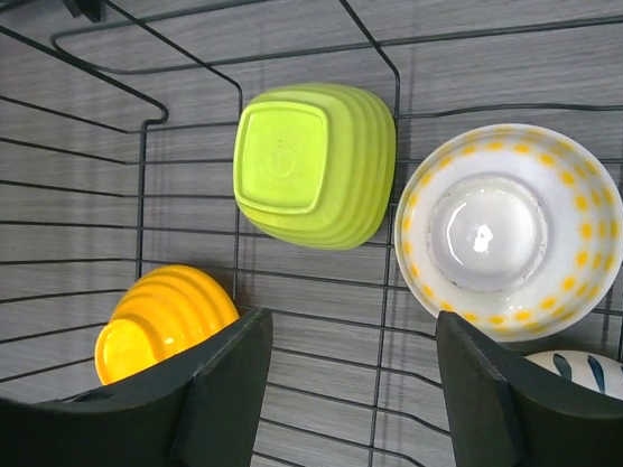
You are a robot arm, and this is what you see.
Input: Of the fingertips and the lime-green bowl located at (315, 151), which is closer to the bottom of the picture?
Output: the fingertips
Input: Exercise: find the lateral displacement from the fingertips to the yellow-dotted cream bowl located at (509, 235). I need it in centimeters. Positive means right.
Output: 6.8
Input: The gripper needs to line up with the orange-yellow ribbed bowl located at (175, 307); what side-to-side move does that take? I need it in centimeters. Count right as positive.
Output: -12.3
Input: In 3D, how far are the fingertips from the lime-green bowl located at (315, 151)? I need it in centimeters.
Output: 11.8
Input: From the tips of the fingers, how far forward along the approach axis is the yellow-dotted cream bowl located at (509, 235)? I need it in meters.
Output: 0.052
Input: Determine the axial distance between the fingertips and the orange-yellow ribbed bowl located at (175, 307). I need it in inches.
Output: 3.5
